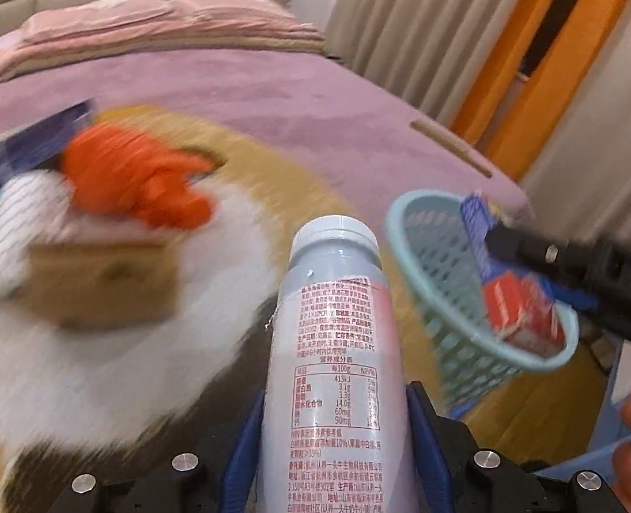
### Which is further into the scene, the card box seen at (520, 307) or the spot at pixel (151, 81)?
the spot at pixel (151, 81)

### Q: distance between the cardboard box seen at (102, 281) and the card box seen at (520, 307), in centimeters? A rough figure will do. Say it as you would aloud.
twenty centimetres

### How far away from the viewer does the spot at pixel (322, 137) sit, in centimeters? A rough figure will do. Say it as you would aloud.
eighty-nine centimetres

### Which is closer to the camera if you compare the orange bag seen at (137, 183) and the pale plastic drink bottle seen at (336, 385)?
the pale plastic drink bottle

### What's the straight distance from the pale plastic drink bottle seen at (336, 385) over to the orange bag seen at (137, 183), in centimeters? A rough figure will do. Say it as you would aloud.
eighteen centimetres

